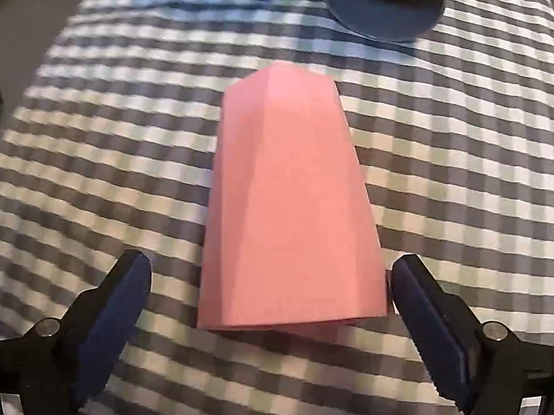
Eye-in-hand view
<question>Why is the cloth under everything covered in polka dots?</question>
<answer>The cloth doesn't have polka dots; it has a checkered pattern.</answer>
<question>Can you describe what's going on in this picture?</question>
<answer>A pink, tapered object with flat, faceted sides sits on a checkered cloth in dark and light tones. Two dark gripper fingers reach in from the lower corners, one on each side of it. Part of a rounded bluish-grey object shows at the top edge.</answer>
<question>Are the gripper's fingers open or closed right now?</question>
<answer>The gripper is open, with its two fingers spread wide apart.</answer>
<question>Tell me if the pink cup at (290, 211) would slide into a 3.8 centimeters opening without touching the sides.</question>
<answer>No</answer>
